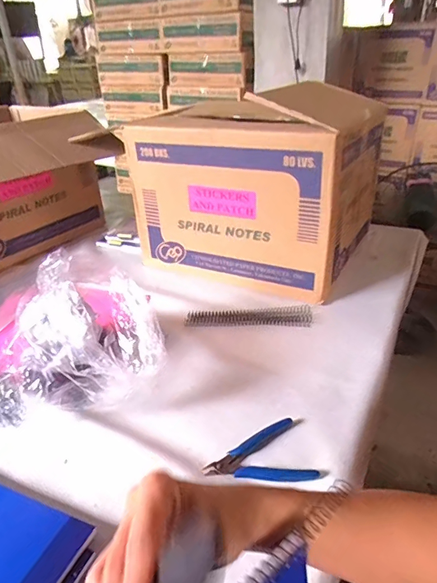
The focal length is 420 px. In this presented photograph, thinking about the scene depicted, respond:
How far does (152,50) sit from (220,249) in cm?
144.5

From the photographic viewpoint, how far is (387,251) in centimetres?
93.4

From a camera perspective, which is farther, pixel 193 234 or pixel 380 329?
pixel 193 234

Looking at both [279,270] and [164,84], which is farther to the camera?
[164,84]

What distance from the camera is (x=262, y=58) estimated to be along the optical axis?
1492mm

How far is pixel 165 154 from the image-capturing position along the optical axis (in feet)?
2.493

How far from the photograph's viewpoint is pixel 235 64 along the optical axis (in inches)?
64.36

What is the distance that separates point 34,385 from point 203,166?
0.454 meters

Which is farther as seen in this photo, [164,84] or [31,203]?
[164,84]

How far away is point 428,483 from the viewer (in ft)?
4.403

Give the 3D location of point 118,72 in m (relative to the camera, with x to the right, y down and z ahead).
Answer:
(-0.469, -1.029, 1.974)

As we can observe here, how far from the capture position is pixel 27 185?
911 mm

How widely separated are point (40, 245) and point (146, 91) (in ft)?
4.240

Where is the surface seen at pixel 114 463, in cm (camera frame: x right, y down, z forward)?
(-12.1, 19.9, 48.8)

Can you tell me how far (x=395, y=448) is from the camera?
1.396m

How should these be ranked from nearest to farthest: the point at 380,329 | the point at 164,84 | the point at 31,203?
the point at 380,329
the point at 31,203
the point at 164,84

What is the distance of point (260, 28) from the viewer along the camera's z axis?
142.9 centimetres

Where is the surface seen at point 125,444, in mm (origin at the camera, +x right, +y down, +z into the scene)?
(-111, 184, 505)

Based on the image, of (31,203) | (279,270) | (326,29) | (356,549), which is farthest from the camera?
(326,29)

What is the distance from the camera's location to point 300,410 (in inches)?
21.44

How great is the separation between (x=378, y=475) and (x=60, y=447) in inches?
46.14

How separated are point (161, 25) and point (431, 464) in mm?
1932

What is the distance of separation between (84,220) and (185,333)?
522 mm
